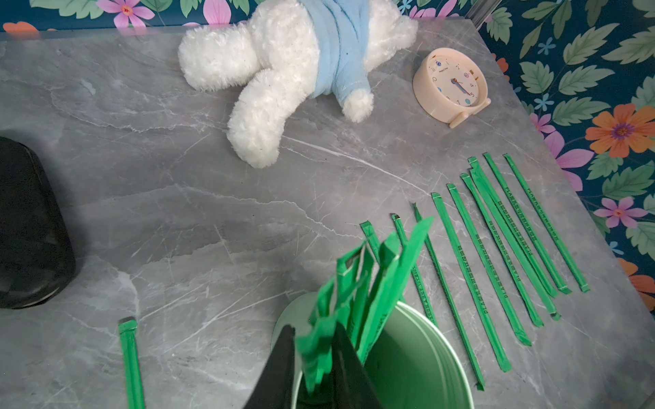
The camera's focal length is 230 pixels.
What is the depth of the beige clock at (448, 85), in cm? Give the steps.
Real size ~ 12.2 cm
Opposite edges: (427, 56), (471, 115)
Apparent size = sqrt((471 - 427)**2 + (115 - 56)**2) = 74 px
Depth = focal length * real size / apparent size = 230 * 12.2 / 74 = 37.9 cm
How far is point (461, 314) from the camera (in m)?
0.305
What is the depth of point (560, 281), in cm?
35.7
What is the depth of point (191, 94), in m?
0.315
